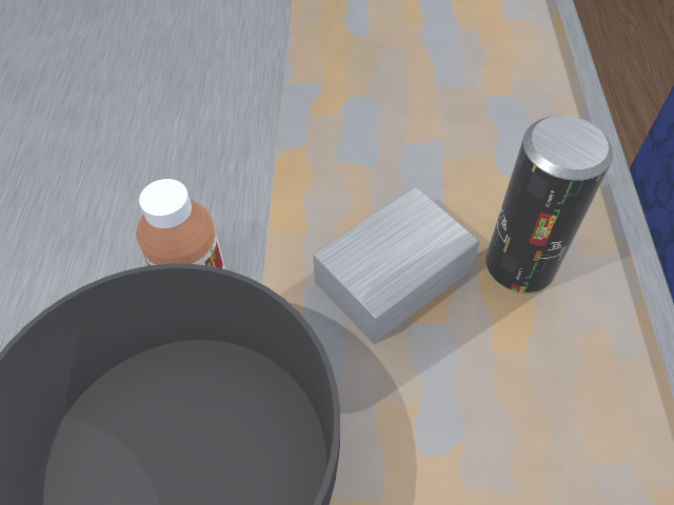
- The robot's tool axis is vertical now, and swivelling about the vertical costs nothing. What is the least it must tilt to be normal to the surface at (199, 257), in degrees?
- 89 degrees.
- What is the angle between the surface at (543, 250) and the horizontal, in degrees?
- 90 degrees.
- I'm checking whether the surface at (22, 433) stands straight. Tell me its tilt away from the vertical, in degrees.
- 5 degrees.
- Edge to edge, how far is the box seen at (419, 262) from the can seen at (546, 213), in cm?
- 1.1 cm.
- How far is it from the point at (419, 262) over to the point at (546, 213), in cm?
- 9.3 cm.
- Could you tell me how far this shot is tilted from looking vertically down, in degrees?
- 35 degrees.
